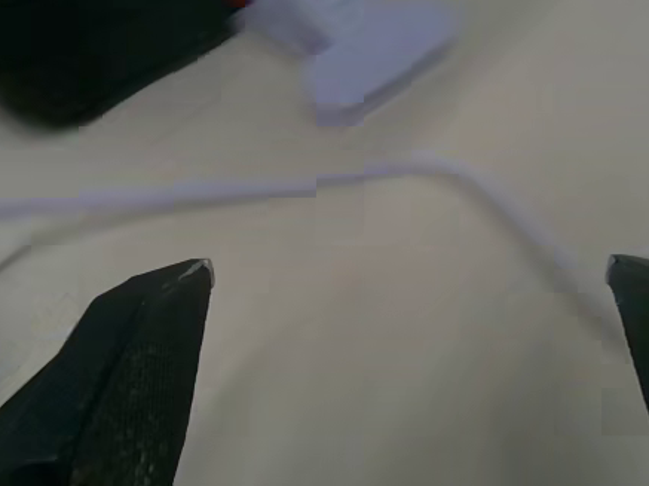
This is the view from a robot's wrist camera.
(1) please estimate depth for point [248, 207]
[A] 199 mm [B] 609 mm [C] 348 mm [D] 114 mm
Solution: [A] 199 mm
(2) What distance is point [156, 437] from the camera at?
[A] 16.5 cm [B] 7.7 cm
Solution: [B] 7.7 cm
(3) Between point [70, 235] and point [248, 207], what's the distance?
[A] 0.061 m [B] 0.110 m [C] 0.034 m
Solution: [A] 0.061 m
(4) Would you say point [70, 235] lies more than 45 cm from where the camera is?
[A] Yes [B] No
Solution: [B] No
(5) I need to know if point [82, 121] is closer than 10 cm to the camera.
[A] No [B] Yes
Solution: [A] No
